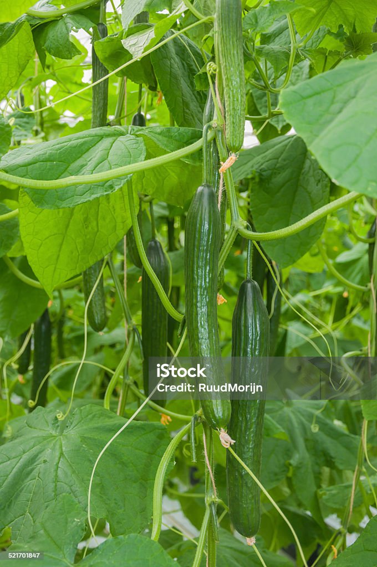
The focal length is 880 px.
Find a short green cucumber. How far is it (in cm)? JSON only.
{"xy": [246, 406], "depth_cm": 101.4}
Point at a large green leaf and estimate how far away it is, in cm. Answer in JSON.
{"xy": [284, 192], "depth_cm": 135.5}
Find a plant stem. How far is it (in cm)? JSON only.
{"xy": [147, 263], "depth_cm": 110.0}
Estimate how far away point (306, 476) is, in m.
1.557
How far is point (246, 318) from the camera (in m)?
1.005
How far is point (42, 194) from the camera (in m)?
1.033
